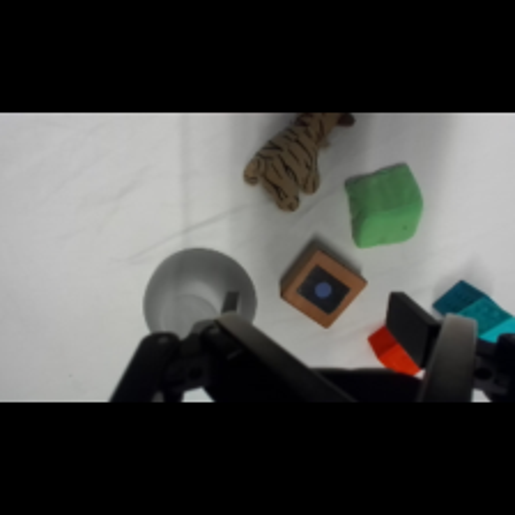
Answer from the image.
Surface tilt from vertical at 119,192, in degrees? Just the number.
90
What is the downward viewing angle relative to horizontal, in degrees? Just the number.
75
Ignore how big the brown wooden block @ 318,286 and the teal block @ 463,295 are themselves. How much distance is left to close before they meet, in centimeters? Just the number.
12
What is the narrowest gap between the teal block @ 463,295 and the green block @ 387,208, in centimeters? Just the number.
12
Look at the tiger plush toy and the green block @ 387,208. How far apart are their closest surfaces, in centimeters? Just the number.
4
